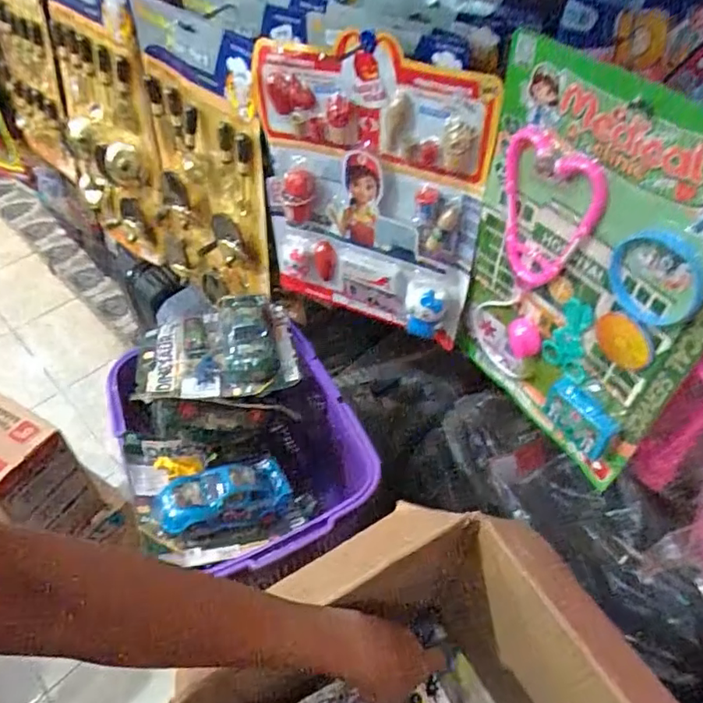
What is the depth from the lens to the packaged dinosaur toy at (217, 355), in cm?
79.1
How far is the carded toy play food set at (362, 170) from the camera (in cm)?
70.0
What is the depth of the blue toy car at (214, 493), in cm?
66.3
